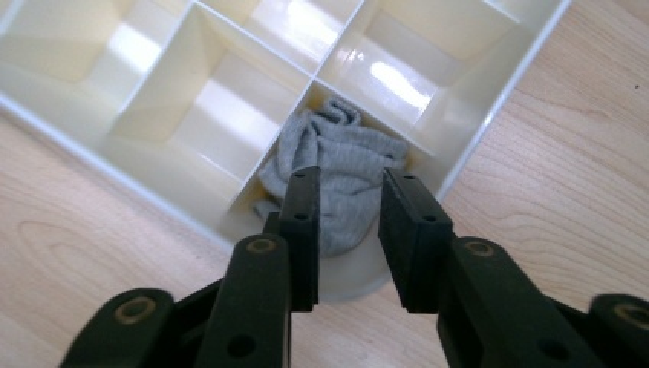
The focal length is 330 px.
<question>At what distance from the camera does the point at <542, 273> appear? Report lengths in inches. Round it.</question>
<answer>Close to 7in.</answer>
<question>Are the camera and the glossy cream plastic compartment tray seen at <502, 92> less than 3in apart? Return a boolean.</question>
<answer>False</answer>
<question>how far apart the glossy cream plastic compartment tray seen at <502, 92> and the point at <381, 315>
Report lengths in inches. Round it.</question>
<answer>Approximately 5in.</answer>
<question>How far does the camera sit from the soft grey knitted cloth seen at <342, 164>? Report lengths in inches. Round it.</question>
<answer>About 5in from the camera.</answer>
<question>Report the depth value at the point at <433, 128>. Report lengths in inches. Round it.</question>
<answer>Roughly 6in from the viewpoint.</answer>
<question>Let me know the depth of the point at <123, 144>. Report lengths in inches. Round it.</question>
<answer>5in or so.</answer>
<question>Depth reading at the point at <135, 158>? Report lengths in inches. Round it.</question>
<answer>I'd say 5in.</answer>
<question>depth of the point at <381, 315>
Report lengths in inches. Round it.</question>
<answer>Around 7in.</answer>
